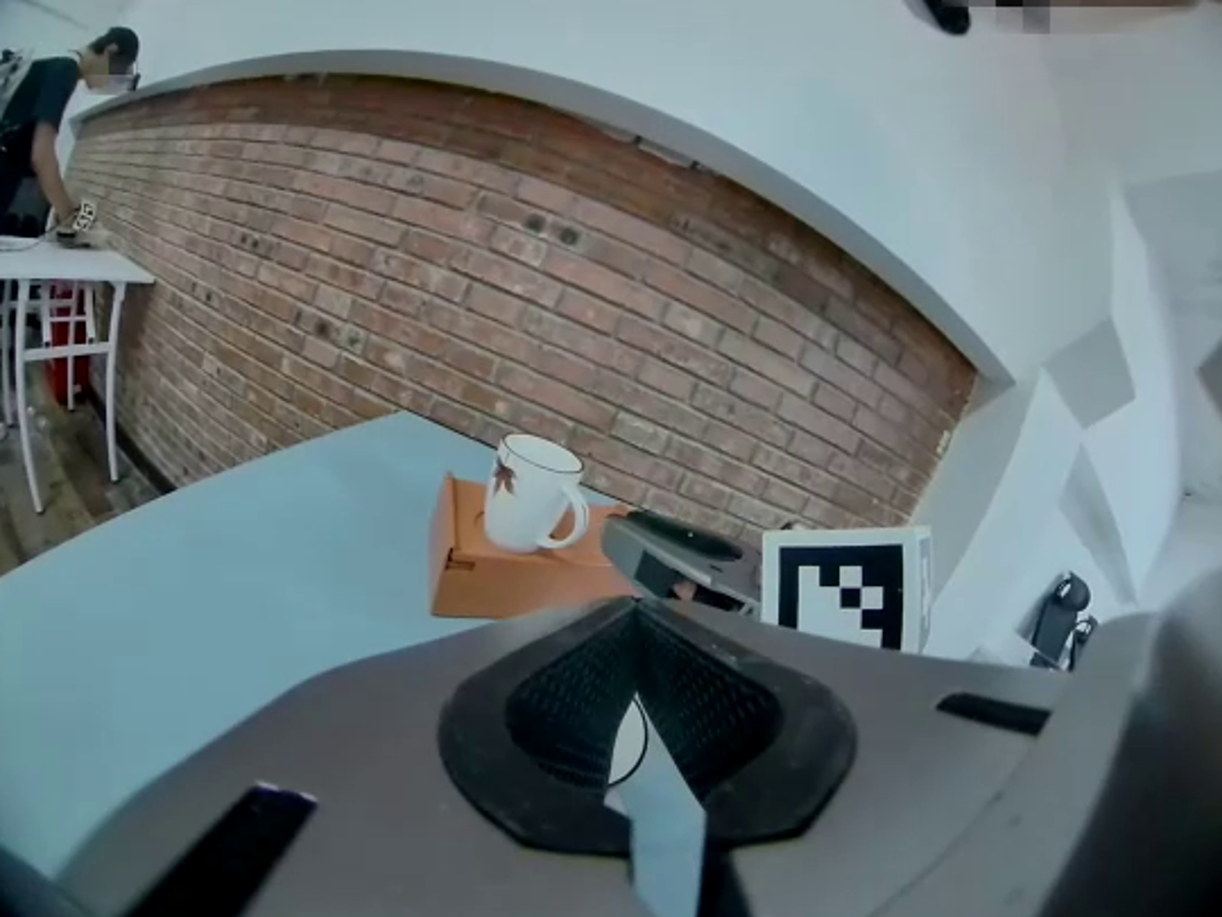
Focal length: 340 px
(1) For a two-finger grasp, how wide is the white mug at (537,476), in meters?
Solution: 0.078
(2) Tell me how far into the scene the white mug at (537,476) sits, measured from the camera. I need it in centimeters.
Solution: 26.0
